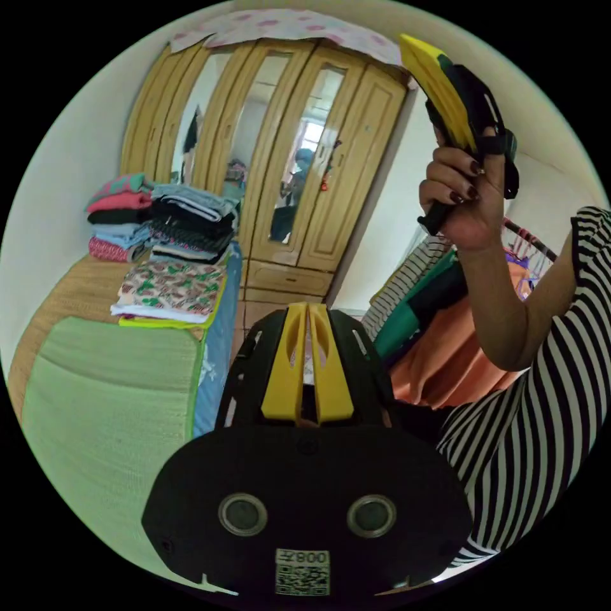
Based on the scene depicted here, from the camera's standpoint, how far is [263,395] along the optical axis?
6.7 cm

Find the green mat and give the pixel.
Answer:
(108, 388)

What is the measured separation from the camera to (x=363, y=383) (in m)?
0.07

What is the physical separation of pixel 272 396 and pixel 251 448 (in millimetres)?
24

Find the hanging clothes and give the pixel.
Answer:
(439,331)

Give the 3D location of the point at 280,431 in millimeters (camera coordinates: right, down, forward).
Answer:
(-9, 40, 51)

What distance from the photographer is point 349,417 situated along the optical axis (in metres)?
0.06

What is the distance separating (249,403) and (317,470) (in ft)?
0.12

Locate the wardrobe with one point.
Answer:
[299,159]

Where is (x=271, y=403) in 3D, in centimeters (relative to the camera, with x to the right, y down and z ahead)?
(-1.5, 3.7, 6.5)

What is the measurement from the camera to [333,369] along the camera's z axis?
0.257ft

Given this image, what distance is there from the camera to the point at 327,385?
0.07 m

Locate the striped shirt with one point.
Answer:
(541, 407)

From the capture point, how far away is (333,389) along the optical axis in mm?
70

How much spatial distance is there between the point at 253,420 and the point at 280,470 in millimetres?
23

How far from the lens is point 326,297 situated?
212.0 cm

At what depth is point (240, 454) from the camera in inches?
1.69
